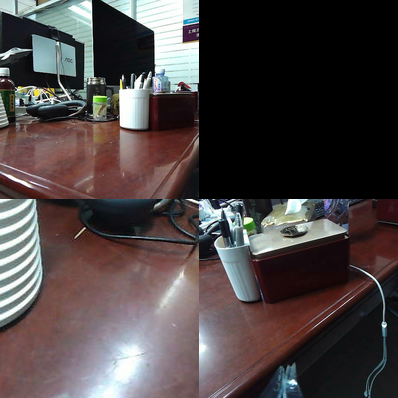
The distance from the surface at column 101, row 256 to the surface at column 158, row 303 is 8.1 cm.
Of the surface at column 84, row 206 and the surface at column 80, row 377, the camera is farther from the surface at column 84, row 206.
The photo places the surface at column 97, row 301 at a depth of 32.9 cm.
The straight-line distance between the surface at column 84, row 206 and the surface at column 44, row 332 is 21.6 cm.
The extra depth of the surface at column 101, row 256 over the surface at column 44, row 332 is 10.2 cm.
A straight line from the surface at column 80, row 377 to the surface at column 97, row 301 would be 8.5 cm long.
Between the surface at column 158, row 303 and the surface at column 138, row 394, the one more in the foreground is the surface at column 138, row 394.
